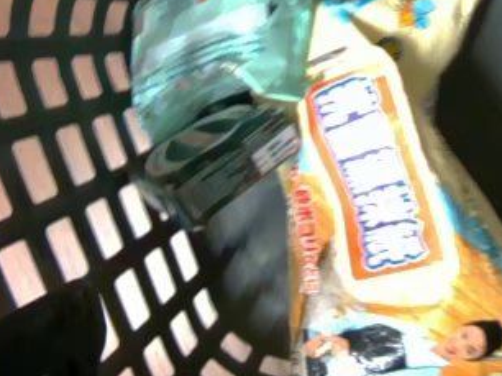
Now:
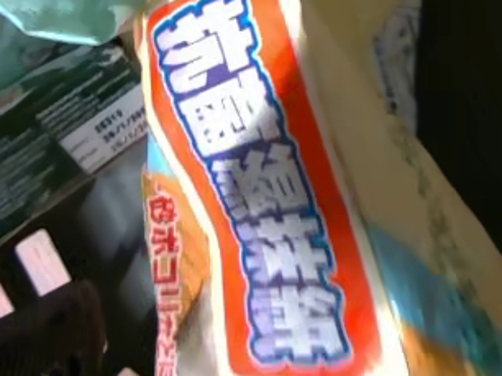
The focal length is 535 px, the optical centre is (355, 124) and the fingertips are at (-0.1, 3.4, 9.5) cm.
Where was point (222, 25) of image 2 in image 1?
[357, 92]
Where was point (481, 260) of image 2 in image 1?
[484, 207]
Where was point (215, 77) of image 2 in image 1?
[351, 118]
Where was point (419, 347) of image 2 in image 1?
[462, 244]
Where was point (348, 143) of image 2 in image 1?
[425, 148]
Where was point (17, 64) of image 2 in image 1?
[185, 118]
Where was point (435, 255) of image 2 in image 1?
[464, 202]
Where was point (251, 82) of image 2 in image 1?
[373, 120]
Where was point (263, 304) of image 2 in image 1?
[371, 238]
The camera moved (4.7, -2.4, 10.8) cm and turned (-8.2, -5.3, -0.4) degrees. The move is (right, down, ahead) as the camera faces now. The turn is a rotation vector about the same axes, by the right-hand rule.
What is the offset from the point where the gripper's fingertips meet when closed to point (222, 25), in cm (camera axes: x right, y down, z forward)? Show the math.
Match in image 1: (357, 92)
Lens distortion: small
Without the rotation = (357, 92) rotated by (8.2, 5.3, 0.4) degrees = (408, 14)
Shift in x = 408 − 222 = 186 px
Pixels from centre = 408 − 355 = 53 px
Depth = (focal length × move right − pixels from centre × move ahead) / shift = (535 × 4.7 − 53 × 10.8) / 186 = (2514.5 − 572.4) / 186 = 1942.1 / 186 = 10.4 cm
Right of the camera = (x − centre x) × depth / focal length = (222 − 355) × 10.4 / 535 = -2.6 cm
Down from the camera = (y − centre y) × depth / focal length = (25 − 124) × 10.4 / 535 = -1.9 cm
From the fingertips = (right, down, depth) − fingertips = (-2.6, -1.9, 10.4) − (-0.1, 3.4, 9.5) = (-2.5, -5.3, 0.9) cm
Would the fingertips close on that exact spot? no
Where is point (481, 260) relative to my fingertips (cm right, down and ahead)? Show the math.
Match in image 1: (484, 207)
Lens distortion: small
Without the rotation = (484, 207) rotated by (8.2, 5.3, 0.4) degrees = (536, 132)
Shift in y = 132 − 260 = -128 px
Pixels from centre = 132 − 124 = 8 px
Depth = (focal length × move down − pixels from centre × move ahead) / shift = (535 × (-2.4) − 8 × 10.8) / (-128) = (-1284 − 86.4) / (-128) = -1370.4 / (-128) = 10.7 cm
Right of the camera = (x − centre x) × depth / focal length = (481 − 355) × 10.7 / 535 = 2.5 cm
Down from the camera = (y − centre y) × depth / focal length = (260 − 124) × 10.7 / 535 = 2.7 cm
From the fingertips = (right, down, depth) − fingertips = (2.5, 2.7, 10.7) − (-0.1, 3.4, 9.5) = (2.6, -0.7, 1.2) cm
Would the fingertips close on that exact spot? maybe
